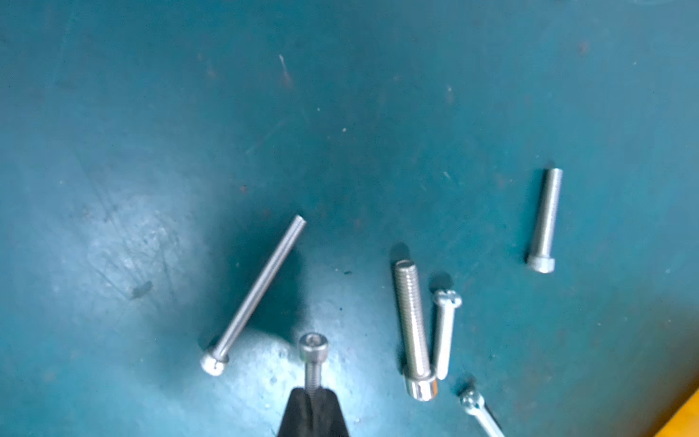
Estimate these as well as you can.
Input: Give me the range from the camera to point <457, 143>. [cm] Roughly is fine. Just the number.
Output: 11
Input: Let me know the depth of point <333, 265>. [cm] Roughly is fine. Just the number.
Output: 11
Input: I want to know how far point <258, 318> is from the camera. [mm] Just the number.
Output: 102
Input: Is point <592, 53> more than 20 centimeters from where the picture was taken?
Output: no
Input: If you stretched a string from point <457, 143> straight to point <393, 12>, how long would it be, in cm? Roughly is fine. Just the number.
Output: 4
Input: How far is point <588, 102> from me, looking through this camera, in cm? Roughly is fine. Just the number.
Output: 12
